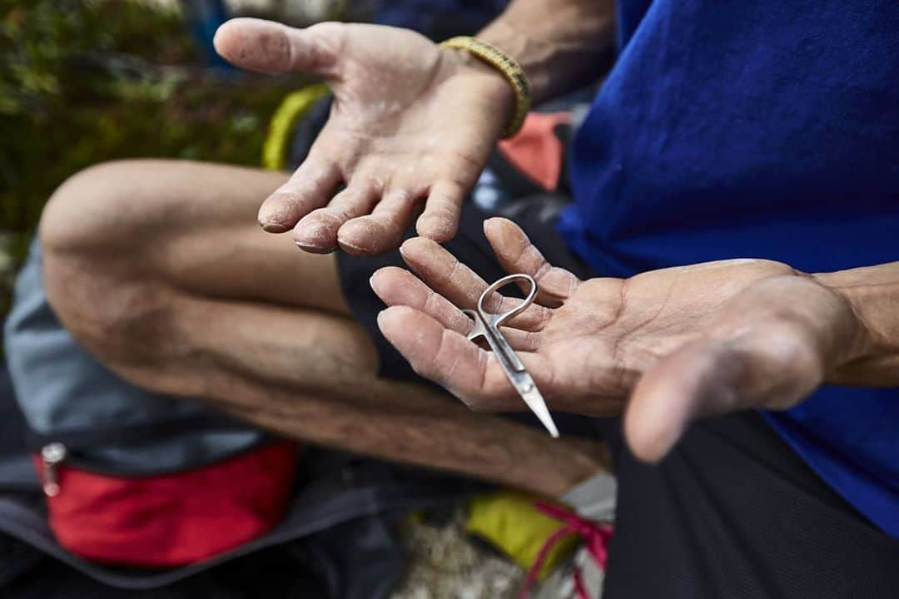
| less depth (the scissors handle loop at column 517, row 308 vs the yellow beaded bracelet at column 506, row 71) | scissors handle loop |
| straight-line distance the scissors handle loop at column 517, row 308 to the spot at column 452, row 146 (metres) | 0.11 |
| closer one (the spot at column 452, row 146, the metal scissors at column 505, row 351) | metal scissors at column 505, row 351 |
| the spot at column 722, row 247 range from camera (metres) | 0.55 |
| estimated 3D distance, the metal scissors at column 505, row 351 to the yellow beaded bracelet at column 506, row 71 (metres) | 0.21 |
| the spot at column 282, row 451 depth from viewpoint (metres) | 0.68 |
